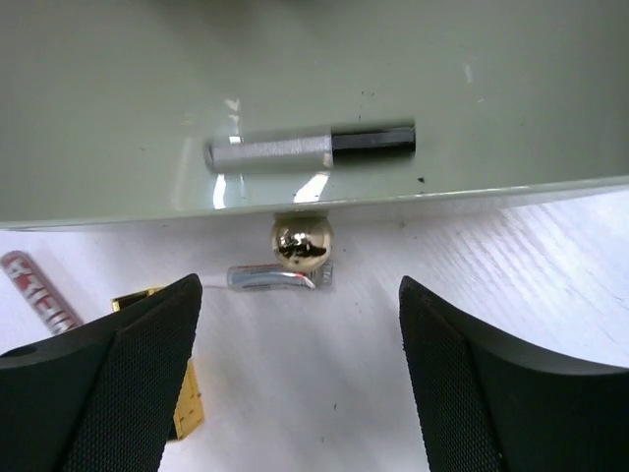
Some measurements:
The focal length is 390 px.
The pale green drawer tray seen at (490, 88): left or right of the hand? Tell me briefly.
Right, as far as I can tell.

Compute the distance along the gripper's forward axis from the finger tips to the pale green drawer tray seen at (490, 88). Tell me briefly.
Roughly 3 inches ahead of the tips.

How far forward along the tool axis does the small silver tube seen at (279, 278) sit relative to the gripper's fingertips? Tell me briefly.
1 inch more.

Robot, is the silver-and-black makeup stick seen at (310, 149) under 1.3 inches from your finger tips? Yes or no?
No

